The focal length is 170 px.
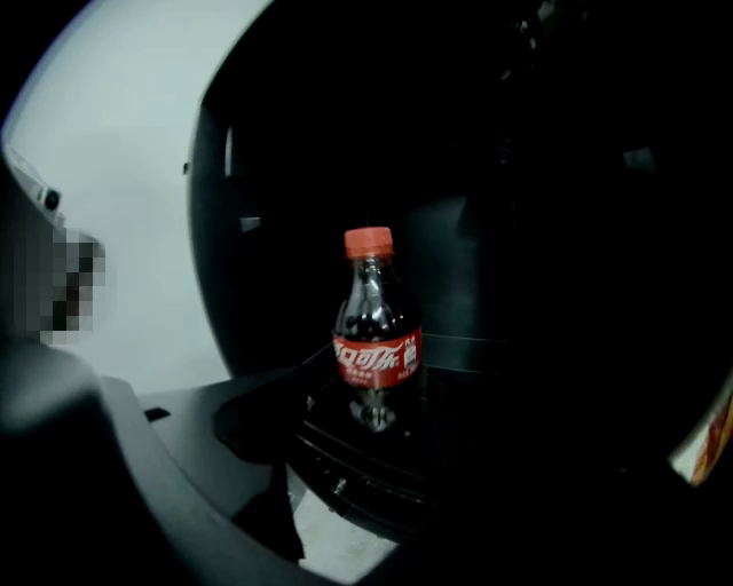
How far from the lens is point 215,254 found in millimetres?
134

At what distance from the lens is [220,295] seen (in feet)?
0.459

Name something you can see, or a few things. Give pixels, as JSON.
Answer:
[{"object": "upright bottle", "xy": [377, 333]}]

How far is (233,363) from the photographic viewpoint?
0.483ft

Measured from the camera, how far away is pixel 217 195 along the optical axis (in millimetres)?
125
